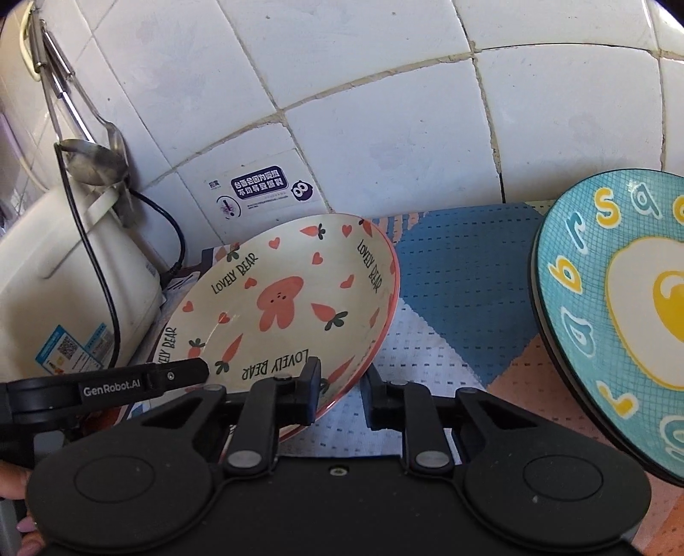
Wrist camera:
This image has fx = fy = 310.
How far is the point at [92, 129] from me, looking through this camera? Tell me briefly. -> Its depth is about 0.261 metres.
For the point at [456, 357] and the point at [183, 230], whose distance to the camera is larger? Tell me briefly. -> It's the point at [183, 230].
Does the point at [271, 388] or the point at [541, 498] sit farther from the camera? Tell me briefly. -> Looks like the point at [271, 388].
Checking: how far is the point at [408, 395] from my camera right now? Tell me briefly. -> Maybe 0.088 metres.
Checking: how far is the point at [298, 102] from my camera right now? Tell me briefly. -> Looks like 0.213 metres.
